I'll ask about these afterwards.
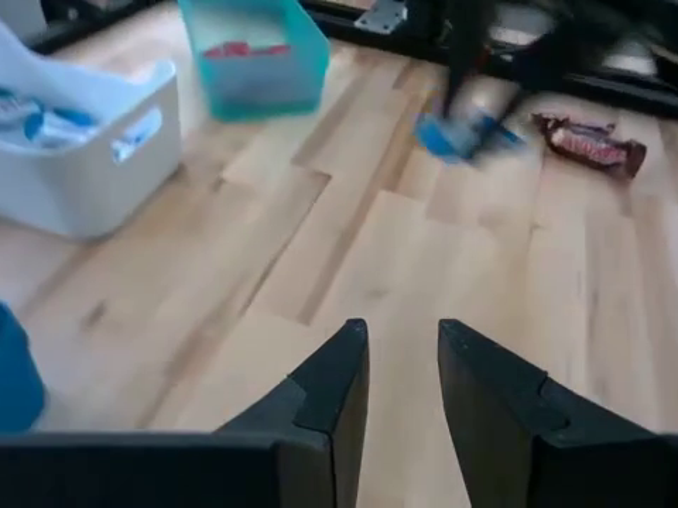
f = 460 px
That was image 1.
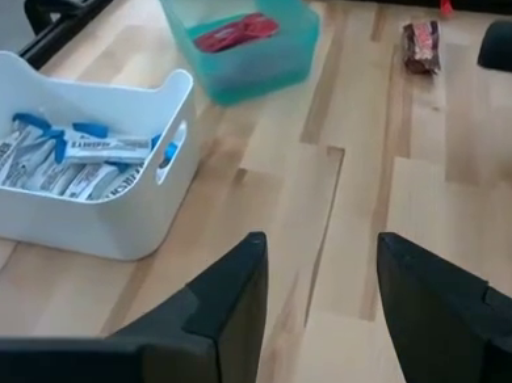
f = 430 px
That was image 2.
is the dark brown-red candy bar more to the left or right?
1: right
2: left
1
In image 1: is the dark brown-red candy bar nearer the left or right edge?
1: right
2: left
1
